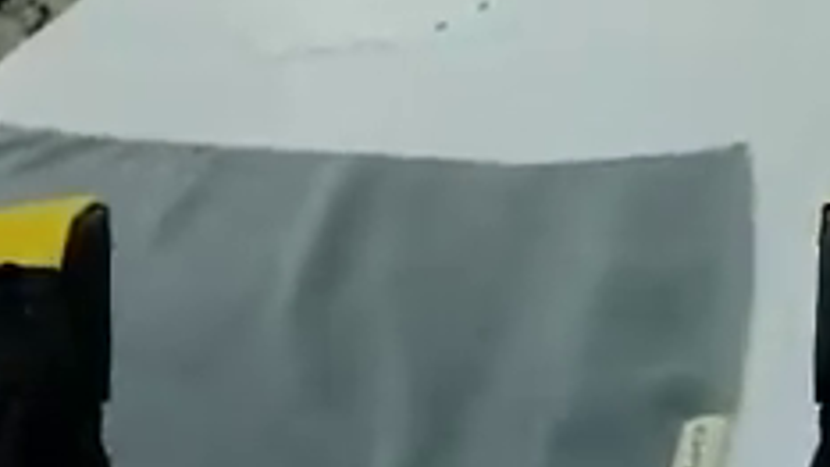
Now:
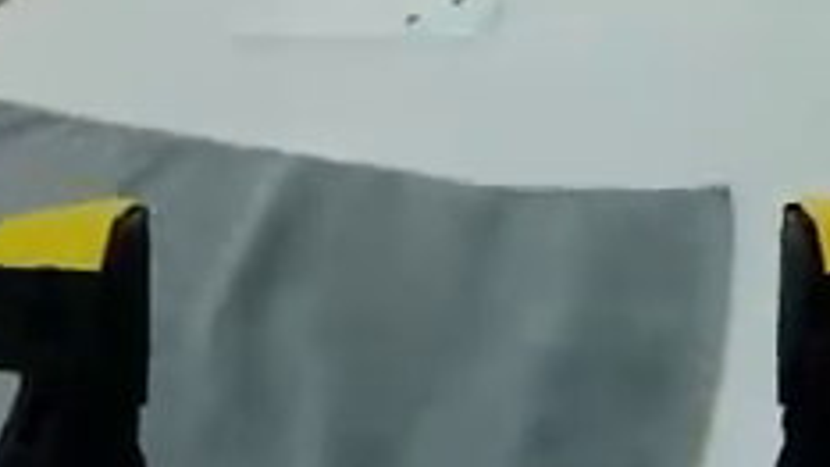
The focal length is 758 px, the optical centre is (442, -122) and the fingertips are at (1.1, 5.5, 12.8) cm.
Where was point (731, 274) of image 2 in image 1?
[754, 219]
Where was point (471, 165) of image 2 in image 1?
[504, 149]
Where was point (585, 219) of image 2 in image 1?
[619, 185]
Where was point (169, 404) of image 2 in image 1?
[251, 387]
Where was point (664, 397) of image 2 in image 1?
[706, 334]
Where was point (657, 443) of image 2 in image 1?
[701, 378]
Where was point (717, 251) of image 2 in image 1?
[742, 201]
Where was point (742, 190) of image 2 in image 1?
[756, 146]
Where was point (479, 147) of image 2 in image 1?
[513, 134]
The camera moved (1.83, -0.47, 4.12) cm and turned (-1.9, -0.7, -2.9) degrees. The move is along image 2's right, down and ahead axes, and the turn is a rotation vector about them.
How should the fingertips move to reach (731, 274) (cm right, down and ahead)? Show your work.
Same point in image 1: (754, 219)
Lens distortion: too large to triangulate
Depth by eye ≈ 23.9 cm
Right of the camera ≈ 10.7 cm
Down from the camera ≈ 14.7 cm
From the fingertips = (right, down, depth) − fingertips = (10.7, 14.7, 23.9) − (1.1, 5.5, 12.8) = (9.6, 9.2, 11.1) cm
Between the fingers? no
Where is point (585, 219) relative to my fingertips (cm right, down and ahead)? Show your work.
Same point in image 1: (619, 185)
Lens distortion: large, but it mostly cancels out here
Corrected for the turn = (619, 185) rotated by (1.9, 0.7, 2.9) degrees = (611, 166)
Shift in y = 166 − 219 = -53 px
Pixels from centre = 166 − (-122) = 288 px
Depth = (focal length × move down − pixels from centre × move ahead) ÷ shift = (758 × (-0.47) − 288 × 4.12) ÷ (-53) = (-356.26 − 1186.56) ÷ (-53) = -1542.82 ÷ (-53) = 29.1 cm
Right of the camera ≈ 6.0 cm
Down from the camera ≈ 14.3 cm
From the fingertips = (right, down, depth) − fingertips = (6.0, 14.3, 29.1) − (1.1, 5.5, 12.8) = (4.9, 8.8, 16.3) cm
Between the fingers? no
